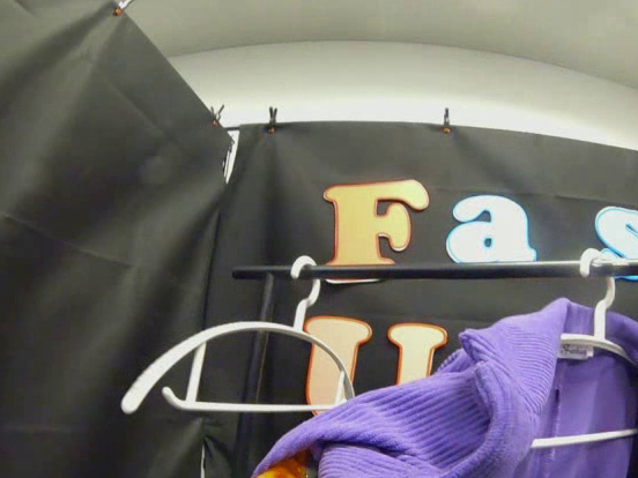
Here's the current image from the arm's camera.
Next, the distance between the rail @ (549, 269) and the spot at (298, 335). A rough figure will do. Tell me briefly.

0.25 m or so.

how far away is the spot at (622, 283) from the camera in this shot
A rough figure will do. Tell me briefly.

Approximately 0.67 m.

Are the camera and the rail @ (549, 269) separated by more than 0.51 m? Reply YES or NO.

NO

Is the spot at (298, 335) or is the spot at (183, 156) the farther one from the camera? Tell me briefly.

Looks like the spot at (183, 156).

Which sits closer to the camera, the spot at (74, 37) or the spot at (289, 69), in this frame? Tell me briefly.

Looks like the spot at (74, 37).

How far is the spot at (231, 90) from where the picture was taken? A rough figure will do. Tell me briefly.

2.54 m or so.

